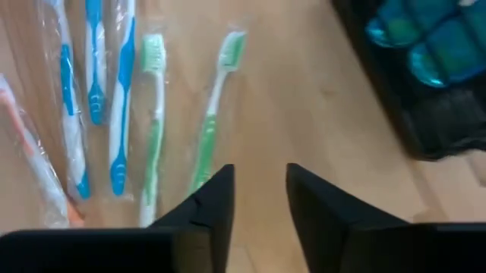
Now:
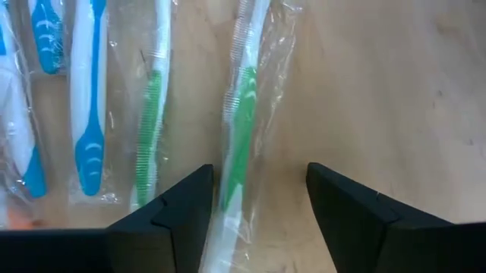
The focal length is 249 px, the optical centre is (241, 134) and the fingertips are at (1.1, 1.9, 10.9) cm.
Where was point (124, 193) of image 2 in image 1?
[137, 194]
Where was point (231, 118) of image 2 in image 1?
[198, 144]
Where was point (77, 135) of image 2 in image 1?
[112, 160]
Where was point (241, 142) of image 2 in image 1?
[205, 157]
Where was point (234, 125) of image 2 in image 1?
[201, 149]
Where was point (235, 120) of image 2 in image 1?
[201, 145]
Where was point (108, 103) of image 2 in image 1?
[129, 141]
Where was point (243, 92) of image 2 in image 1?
[206, 128]
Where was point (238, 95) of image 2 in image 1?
[204, 130]
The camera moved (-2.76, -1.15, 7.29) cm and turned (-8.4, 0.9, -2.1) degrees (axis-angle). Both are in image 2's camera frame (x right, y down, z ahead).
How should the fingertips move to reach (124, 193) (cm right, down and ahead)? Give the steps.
Match in image 1: (137, 194)
Lens distortion: small
Without the rotation = (137, 194) rotated by (8.4, -0.9, 2.1) degrees = (133, 153)
Shift in y = 153 - 193 = -40 px
Pixels from centre = 153 - 134 = 19 px
Depth = (focal length * move down - pixels from centre * move ahead) / shift = (249 * (-1.15) - 19 * 7.29) / (-40) = (-286.35 - 138.51) / (-40) = -424.86 / (-40) = 10.6 cm
Right of the camera = (x - centre x) * depth / focal length = (124 - 241) * 10.6 / 249 = -5.0 cm
Down from the camera = (y - centre y) * depth / focal length = (193 - 134) * 10.6 / 249 = 2.5 cm
From the fingertips = (right, down, depth) - fingertips = (-5.0, 2.5, 10.6) - (1.1, 1.9, 10.9) = (-6.1, 0.6, -0.3) cm
If I closed now, would that point be between the fingertips? no
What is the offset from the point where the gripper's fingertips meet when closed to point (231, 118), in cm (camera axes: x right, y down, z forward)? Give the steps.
Match in image 1: (198, 144)
Lens distortion: small
Without the rotation = (198, 144) rotated by (8.4, -0.9, 2.1) degrees = (194, 106)
Shift in x = 194 - 231 = -37 px
Pixels from centre = 194 - 241 = -47 px
Depth = (focal length * move right - pixels from centre * move ahead) / shift = (249 * (-2.76) - (-47) * 7.29) / (-37) = (-687.24 - (-342.63)) / (-37) = -344.61 / (-37) = 9.3 cm
Right of the camera = (x - centre x) * depth / focal length = (231 - 241) * 9.3 / 249 = -0.4 cm
Down from the camera = (y - centre y) * depth / focal length = (118 - 134) * 9.3 / 249 = -0.6 cm
From the fingertips = (right, down, depth) - fingertips = (-0.4, -0.6, 9.3) - (1.1, 1.9, 10.9) = (-1.5, -2.5, -1.6) cm
If I closed now, would that point be between the fingertips? no
